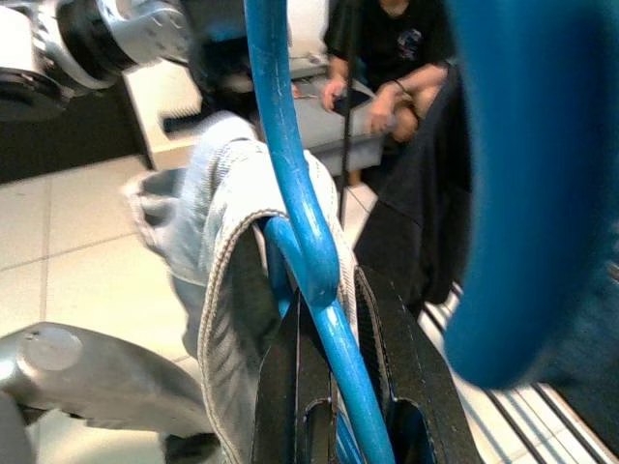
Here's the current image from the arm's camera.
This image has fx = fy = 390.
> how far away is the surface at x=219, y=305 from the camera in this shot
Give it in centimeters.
10.8 centimeters
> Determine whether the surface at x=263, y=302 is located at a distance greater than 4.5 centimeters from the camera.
yes
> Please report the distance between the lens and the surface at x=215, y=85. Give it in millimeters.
228 millimeters
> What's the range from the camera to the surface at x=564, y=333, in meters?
0.066 meters
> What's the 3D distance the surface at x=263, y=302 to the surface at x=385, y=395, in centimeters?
5.3 centimeters
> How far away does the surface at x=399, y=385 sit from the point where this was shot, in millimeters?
66 millimeters
